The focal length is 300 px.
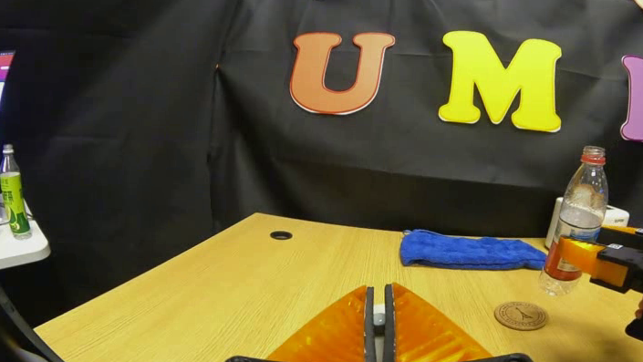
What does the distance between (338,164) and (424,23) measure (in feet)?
1.728

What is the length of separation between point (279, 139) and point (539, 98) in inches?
28.67

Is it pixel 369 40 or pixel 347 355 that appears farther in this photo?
pixel 369 40

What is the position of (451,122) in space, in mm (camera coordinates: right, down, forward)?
(326, -170, 676)

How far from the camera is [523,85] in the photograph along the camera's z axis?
0.587 m

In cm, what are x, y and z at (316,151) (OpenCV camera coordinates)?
(-1.6, -8.9, 78.6)

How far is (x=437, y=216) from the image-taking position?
0.707 m

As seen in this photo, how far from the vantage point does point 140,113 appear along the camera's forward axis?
26.40 inches

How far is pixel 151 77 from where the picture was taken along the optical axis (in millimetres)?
671

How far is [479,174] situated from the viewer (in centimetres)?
64.9

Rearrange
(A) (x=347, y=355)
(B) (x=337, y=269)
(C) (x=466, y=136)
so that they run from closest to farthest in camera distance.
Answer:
(A) (x=347, y=355) → (B) (x=337, y=269) → (C) (x=466, y=136)

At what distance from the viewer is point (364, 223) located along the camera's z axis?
78.0 cm

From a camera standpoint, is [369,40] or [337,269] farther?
[369,40]

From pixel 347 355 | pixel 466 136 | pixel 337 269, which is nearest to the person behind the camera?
pixel 347 355

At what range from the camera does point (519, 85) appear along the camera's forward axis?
0.591 metres

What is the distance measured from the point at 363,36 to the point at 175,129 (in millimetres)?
630

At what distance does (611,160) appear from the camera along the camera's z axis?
0.490 meters

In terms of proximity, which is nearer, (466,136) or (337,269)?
(337,269)

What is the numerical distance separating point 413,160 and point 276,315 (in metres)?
0.532

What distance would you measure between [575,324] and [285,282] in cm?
47.6

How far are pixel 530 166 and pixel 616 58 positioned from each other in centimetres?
51.1

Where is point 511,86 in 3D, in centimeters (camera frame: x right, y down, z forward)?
(48.1, -28.3, 60.1)

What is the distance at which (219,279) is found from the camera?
17.23 inches
